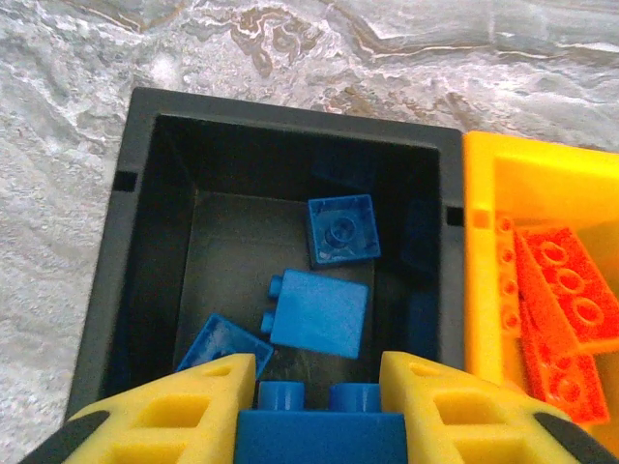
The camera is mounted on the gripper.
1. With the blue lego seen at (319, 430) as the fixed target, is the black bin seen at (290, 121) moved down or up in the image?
down
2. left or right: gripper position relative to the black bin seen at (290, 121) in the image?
right
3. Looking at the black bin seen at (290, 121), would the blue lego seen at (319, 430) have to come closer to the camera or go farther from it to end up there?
farther
